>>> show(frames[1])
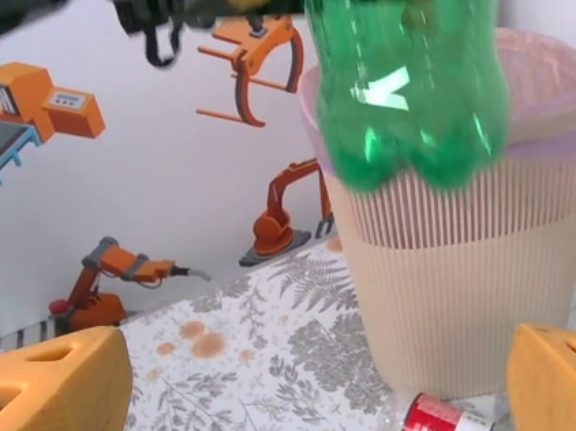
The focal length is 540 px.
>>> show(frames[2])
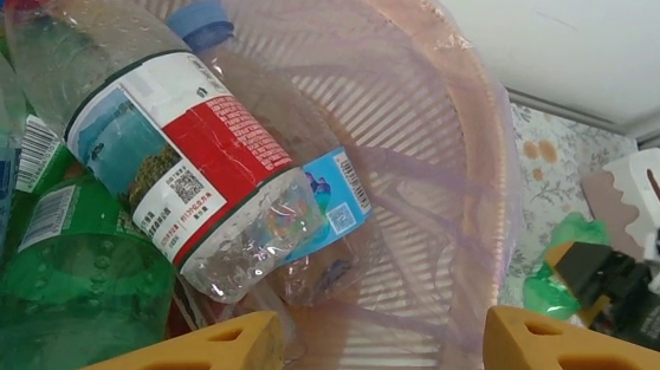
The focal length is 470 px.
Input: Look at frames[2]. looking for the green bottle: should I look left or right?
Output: left
